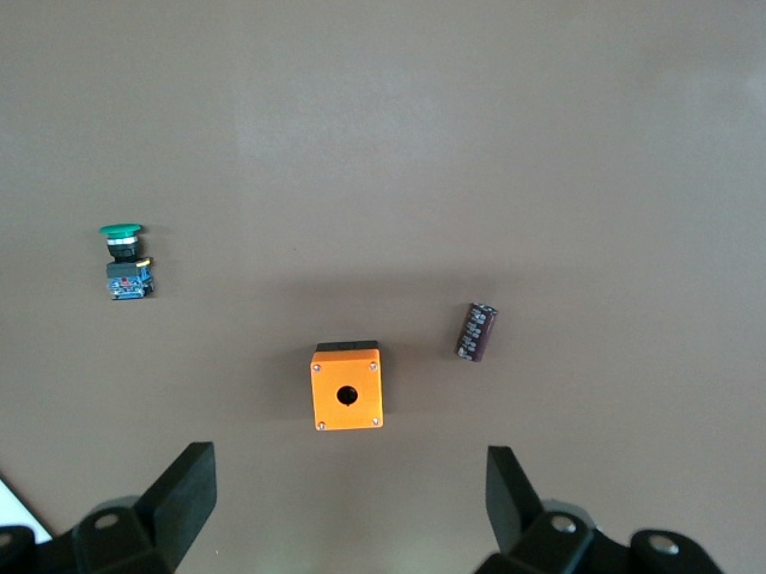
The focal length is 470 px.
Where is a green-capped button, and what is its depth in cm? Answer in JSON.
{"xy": [125, 257], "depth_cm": 48.3}
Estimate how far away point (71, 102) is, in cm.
47.2
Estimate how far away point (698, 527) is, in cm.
62.0
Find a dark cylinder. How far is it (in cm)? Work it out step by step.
Position in the image: (475, 330)
Opposite edges: (465, 359), (485, 304)
Apparent size = sqrt((485 - 465)^2 + (359 - 304)^2) = 59 px
Physical size ≈ 6.7 cm
Distance = focal length * physical size / apparent size = 470 * 6.7 / 59 = 53.4 cm
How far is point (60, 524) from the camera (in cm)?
57.8
